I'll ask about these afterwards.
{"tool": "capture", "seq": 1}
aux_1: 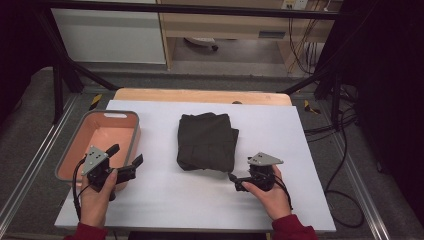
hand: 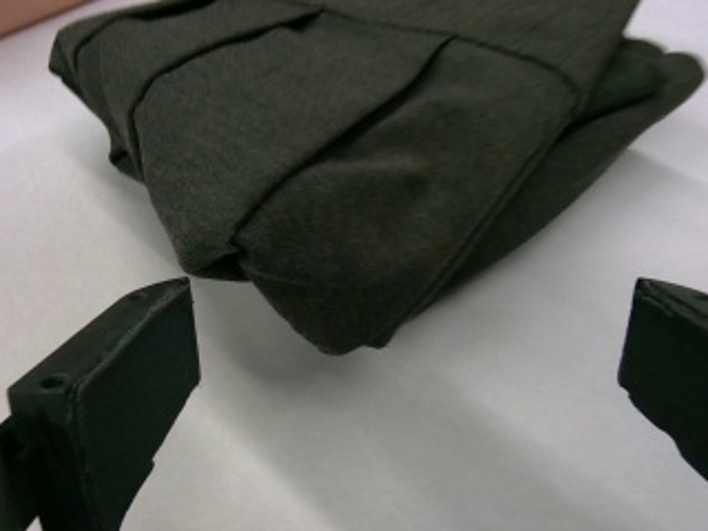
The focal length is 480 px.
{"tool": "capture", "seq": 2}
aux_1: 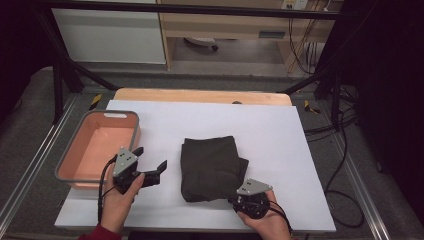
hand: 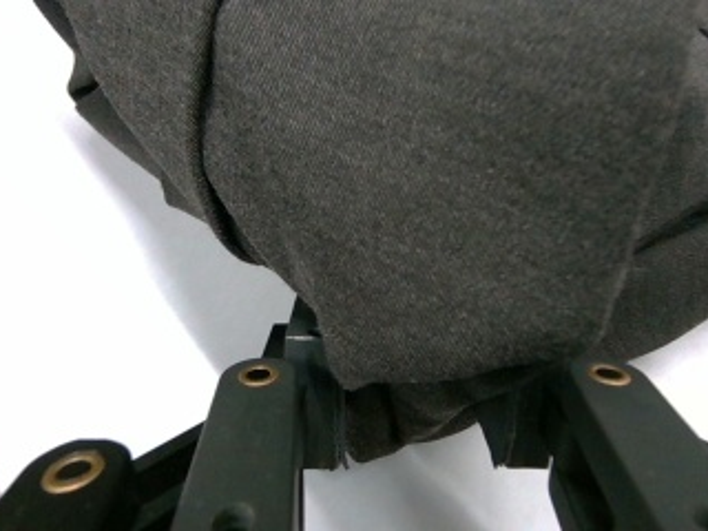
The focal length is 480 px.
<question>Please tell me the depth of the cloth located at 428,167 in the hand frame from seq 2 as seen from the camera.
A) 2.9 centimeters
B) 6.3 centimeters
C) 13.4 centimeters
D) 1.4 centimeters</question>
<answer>B</answer>
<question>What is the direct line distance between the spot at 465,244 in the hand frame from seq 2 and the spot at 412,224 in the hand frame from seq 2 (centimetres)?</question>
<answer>0.8 centimeters</answer>
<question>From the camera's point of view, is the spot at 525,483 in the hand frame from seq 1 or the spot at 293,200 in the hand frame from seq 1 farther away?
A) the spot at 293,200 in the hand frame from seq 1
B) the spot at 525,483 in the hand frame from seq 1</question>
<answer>B</answer>
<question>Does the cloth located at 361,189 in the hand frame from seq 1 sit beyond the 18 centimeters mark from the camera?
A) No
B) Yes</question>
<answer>A</answer>
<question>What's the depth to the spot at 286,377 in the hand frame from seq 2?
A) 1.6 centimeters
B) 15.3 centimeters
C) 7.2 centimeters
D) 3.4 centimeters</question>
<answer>C</answer>
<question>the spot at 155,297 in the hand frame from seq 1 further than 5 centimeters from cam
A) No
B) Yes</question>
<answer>B</answer>
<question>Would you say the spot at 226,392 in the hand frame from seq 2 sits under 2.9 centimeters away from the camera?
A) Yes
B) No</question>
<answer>B</answer>
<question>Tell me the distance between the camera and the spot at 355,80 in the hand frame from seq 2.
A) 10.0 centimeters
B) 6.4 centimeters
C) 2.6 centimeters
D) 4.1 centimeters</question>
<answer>B</answer>
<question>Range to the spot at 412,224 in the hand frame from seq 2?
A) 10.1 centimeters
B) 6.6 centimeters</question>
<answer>B</answer>
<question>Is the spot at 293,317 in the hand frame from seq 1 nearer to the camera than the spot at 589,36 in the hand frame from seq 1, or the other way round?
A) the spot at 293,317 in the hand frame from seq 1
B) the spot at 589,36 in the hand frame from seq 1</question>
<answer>A</answer>
